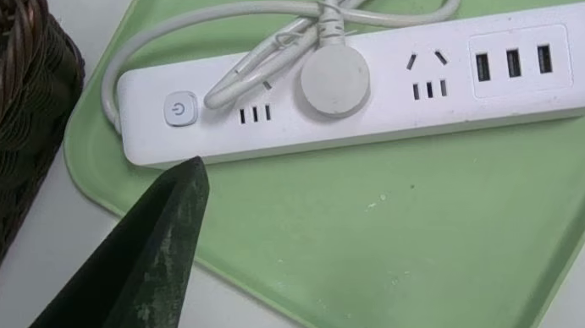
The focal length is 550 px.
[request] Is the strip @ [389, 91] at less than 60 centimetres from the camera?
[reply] yep
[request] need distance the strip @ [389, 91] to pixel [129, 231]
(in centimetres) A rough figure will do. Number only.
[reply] 18
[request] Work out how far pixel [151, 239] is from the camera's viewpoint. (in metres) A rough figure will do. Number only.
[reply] 0.10
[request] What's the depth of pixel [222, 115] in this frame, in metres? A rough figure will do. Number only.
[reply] 0.28
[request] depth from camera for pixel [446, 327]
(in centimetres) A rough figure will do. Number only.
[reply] 27
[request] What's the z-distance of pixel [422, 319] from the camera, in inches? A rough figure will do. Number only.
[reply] 11
